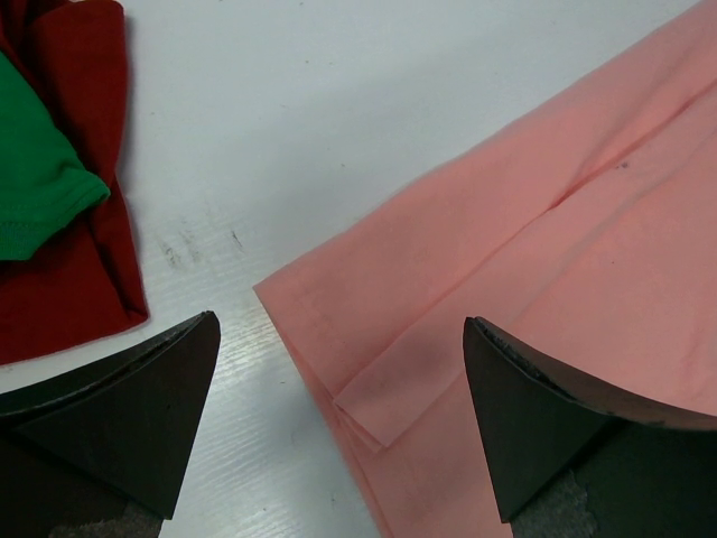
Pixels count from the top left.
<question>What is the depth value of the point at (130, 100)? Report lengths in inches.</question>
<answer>The camera is 10.8in from the point at (130, 100).</answer>
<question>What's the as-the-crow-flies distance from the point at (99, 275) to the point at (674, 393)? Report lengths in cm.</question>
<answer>My estimate is 34.0cm.</answer>
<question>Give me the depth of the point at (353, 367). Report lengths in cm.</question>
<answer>Around 25.1cm.</answer>
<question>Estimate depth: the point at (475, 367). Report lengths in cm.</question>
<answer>The point at (475, 367) sits about 13.7cm away.</answer>
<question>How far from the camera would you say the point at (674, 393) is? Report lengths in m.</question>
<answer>That's 0.263m.</answer>
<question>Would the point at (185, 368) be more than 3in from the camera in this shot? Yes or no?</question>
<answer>Yes.</answer>
